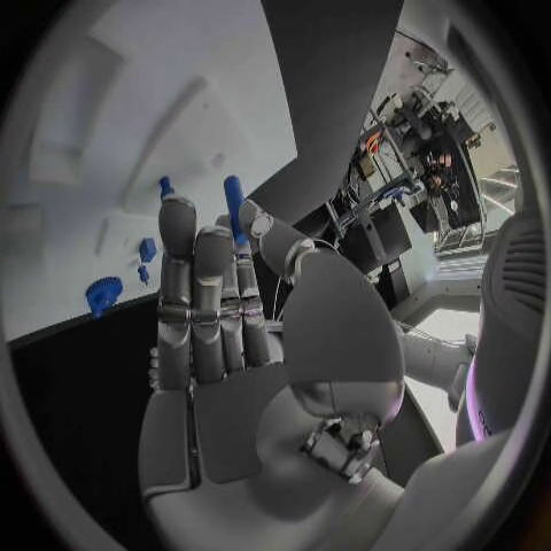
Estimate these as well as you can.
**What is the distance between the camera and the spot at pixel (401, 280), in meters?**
2.541 m.

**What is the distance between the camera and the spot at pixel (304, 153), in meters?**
0.206 m.

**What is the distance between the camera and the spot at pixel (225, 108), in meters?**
0.087 m.

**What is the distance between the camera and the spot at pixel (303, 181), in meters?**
0.295 m.

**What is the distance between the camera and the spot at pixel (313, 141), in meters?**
0.189 m.

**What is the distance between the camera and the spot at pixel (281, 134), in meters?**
0.143 m.

